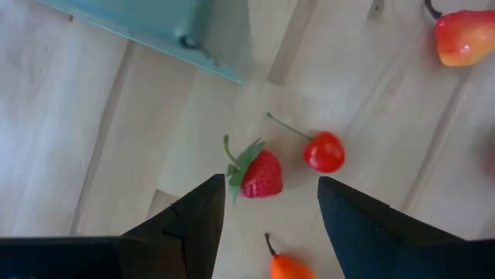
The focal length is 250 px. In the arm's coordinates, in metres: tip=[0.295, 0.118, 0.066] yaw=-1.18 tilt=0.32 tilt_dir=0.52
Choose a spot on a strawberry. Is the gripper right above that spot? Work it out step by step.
Strawberry: at (259, 173)
Where the gripper would land: (270, 172)
Gap right in the image ≈ -0.006 m
Gap up in the image ≈ 0.000 m
Image right, in the arm's axes = (cos(yaw), sin(yaw)) = (cos(-1.18), sin(-1.18)) = (0.381, -0.925)
Image up, in the arm's axes = (-sin(yaw), cos(yaw)) = (0.925, 0.381)
Move = gap right · image right + gap up · image up = -0.006 · (0.381, -0.925) + 0.000 · (0.925, 0.381) = (-0.002, 0.006) m
Target = tip + move = (0.295, 0.118) + (-0.002, 0.006) = (0.293, 0.124) m
Length of the move = √((-0.002)² + 0.006²) = 0.006 m
Lined up (within 0.02 m)? 0.006 < 0.02, so yes
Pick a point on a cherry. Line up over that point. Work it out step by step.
Cherry: at (323, 152)
Where the gripper would land: (270, 172)
Gap right in the image ≈ 0.032 m
Gap up in the image ≈ 0.012 m
Image right, in the arm's axes = (cos(yaw), sin(yaw)) = (cos(-1.18), sin(-1.18)) = (0.381, -0.925)
Image up, in the arm's axes = (-sin(yaw), cos(yaw)) = (0.925, 0.381)
Move = gap right · image right + gap up · image up = 0.032 · (0.381, -0.925) + 0.012 · (0.925, 0.381) = (0.023, -0.025) m
Target = tip + move = (0.295, 0.118) + (0.023, -0.025) = (0.318, 0.093) m
Length of the move = √(0.023² + (-0.025)²) = 0.034 m
Lined up before moving (within 0.02 m)? 0.034 ≥ 0.02, so no
